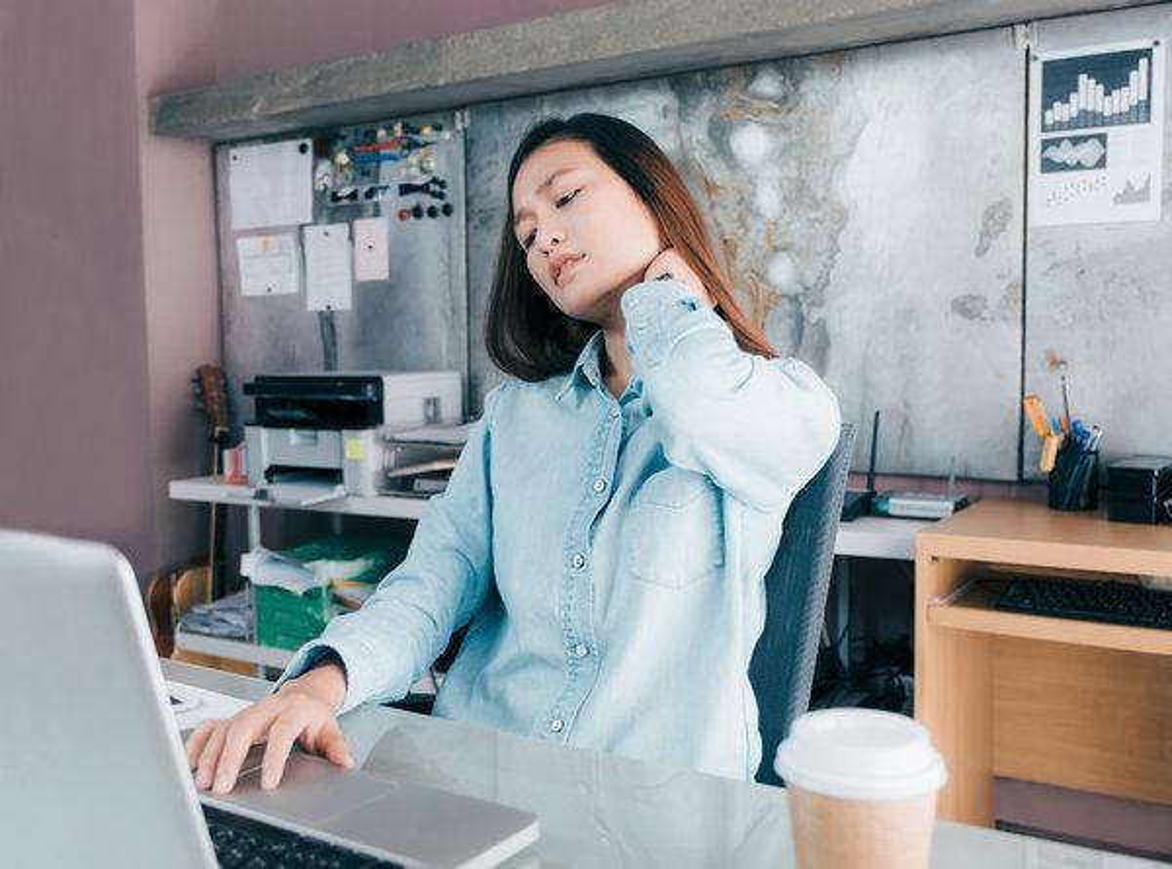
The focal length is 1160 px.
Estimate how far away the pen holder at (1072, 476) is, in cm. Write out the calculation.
Edges: (1071, 448), (1071, 511)
Real span ≈ 11.8 cm
Span in the image = 511 − 448 = 63 px
Depth = focal length × real span / span in the image = 1160 × 11.8 / 63 = 217.3 cm
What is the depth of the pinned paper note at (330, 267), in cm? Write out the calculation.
Edges: (326, 224), (330, 310)
Real span ≈ 24.6 cm
Span in the image = √((330 − 326)² + (310 − 224)²) = 86 px
Depth = focal length × real span / span in the image = 1160 × 24.6 / 86 = 331.8 cm
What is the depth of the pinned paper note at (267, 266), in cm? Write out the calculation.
Edges: (267, 233), (267, 296)
Real span ≈ 18.6 cm
Span in the image = 296 − 233 = 63 px
Depth = focal length × real span / span in the image = 1160 × 18.6 / 63 = 342.5 cm
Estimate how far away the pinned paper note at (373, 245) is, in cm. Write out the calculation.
Edges: (370, 217), (372, 281)
Real span ≈ 17.8 cm
Span in the image = √((372 − 370)² + (281 − 217)²) = 64 px
Depth = focal length × real span / span in the image = 1160 × 17.8 / 64 = 322.6 cm
